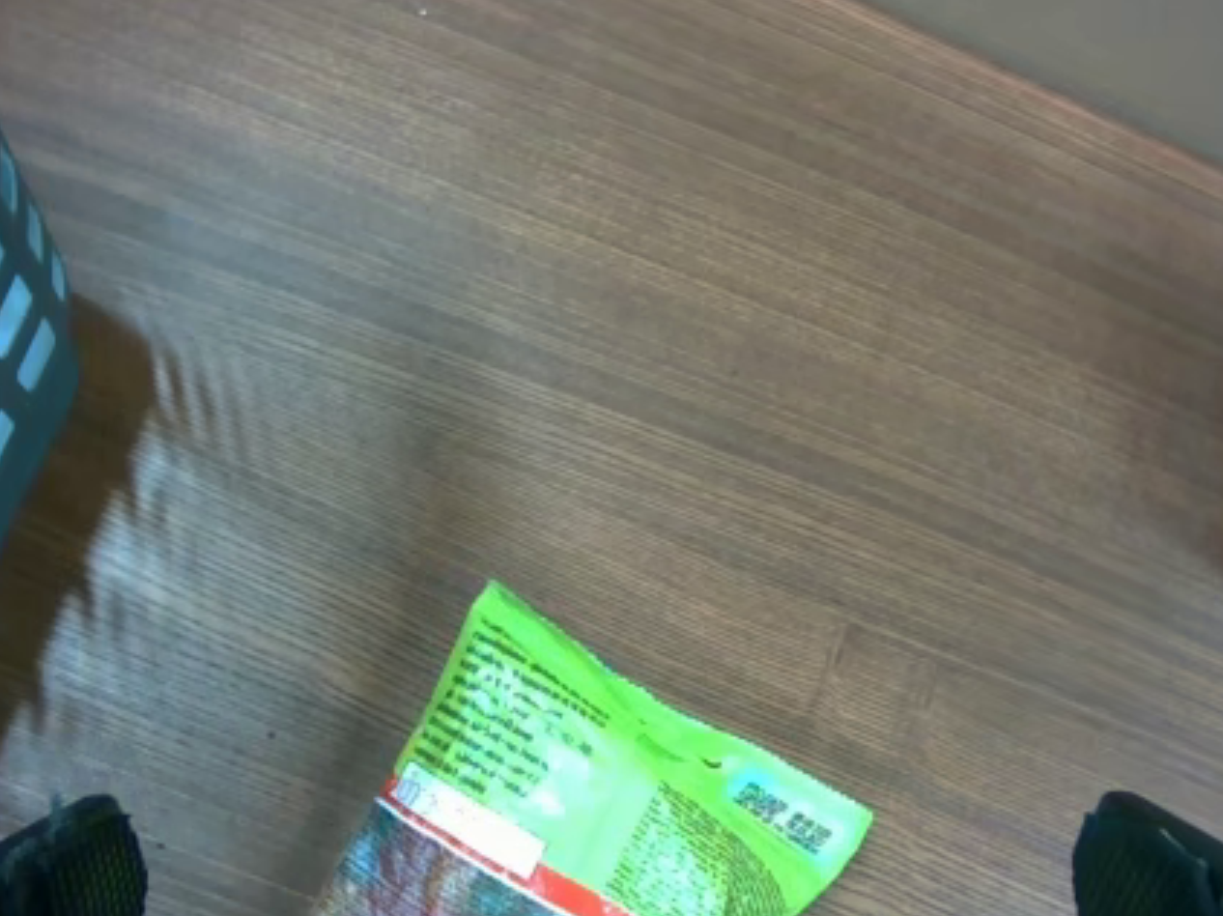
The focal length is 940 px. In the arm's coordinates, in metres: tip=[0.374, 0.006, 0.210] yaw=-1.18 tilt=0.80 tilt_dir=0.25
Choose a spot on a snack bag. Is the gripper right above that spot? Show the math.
Snack bag: pixel (595, 847)
Going straight down, the gripper lands at: (512, 843)
Error right in the picture ≈ 0.024 m
Error up in the picture ≈ -0.001 m
Picture right, in the arm's axes = (cos(yaw), sin(yaw)) = (cos(-1.18), sin(-1.18)) = (0.381, -0.925)
Picture up, in the arm's axes = (-sin(yaw), cos(yaw)) = (0.925, 0.381)
Move = error right * picture right + error up * picture up = 0.024 * (0.381, -0.925) + (-0.001) * (0.925, 0.381) = (0.008, -0.023) m
Goal = tip + move = (0.374, 0.006) + (0.008, -0.023) = (0.382, -0.017) m
Length of the move = sqrt(0.008^2 + (-0.023)^2) = 0.024 m
Lined up (within 0.02 m)? 0.024 >= 0.02, so no
